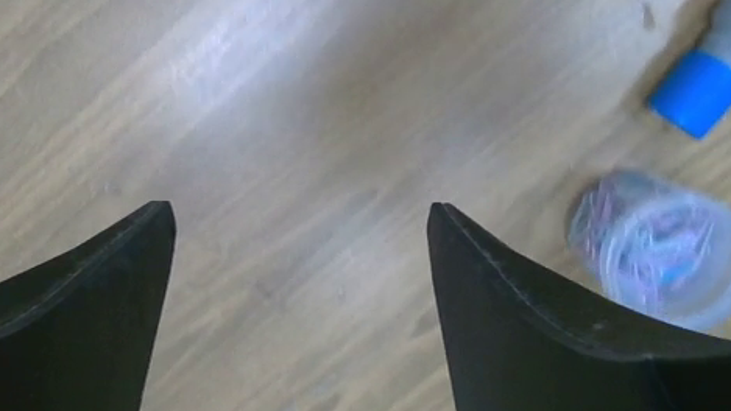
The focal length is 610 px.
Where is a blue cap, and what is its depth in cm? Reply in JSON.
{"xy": [700, 87], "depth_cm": 26.0}
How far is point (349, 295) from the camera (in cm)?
31.2
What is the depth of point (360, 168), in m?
0.299
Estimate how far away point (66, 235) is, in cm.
31.2
